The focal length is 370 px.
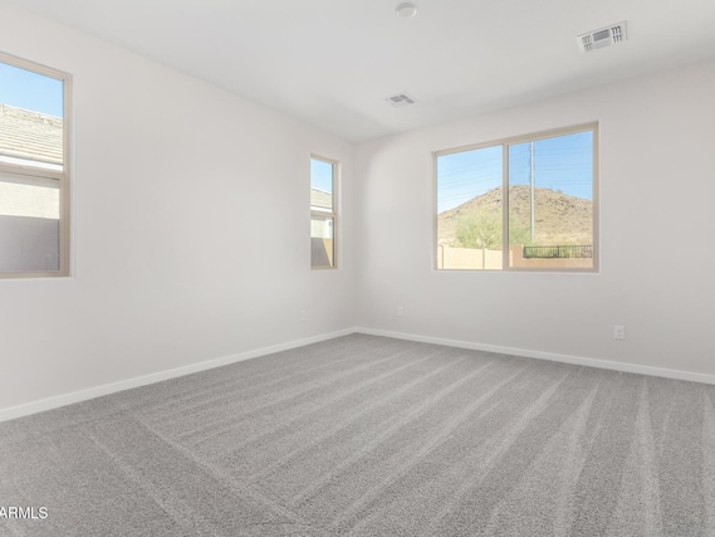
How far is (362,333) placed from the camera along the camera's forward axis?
17.6ft

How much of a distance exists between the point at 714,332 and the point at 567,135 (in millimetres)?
2261

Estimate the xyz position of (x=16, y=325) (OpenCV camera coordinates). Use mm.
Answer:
(-2319, 384, 2545)

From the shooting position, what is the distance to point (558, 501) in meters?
1.59

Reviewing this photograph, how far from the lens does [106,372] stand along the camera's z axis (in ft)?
9.71

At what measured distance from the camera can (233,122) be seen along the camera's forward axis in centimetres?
387

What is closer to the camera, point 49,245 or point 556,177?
point 49,245

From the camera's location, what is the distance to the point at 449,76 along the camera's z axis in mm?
3469

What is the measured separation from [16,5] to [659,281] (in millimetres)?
5459

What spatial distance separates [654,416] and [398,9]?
325cm

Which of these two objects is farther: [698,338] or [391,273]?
[391,273]

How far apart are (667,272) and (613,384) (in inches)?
45.1

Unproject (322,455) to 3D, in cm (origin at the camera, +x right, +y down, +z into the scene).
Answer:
(-19, 100, 199)

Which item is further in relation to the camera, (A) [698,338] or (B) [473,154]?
(B) [473,154]

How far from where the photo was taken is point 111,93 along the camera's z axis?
9.76ft

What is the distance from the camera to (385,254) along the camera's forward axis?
205 inches

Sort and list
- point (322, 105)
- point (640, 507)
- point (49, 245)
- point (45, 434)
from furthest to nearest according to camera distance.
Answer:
1. point (322, 105)
2. point (49, 245)
3. point (45, 434)
4. point (640, 507)

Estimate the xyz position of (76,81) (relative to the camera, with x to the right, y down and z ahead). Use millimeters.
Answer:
(-2114, -1407, 2802)

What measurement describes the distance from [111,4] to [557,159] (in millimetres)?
4130

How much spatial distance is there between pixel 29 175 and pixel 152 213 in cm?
82

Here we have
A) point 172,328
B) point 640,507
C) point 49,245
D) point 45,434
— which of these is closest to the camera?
point 640,507

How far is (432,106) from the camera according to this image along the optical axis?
4.15 m

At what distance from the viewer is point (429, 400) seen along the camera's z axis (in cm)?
278
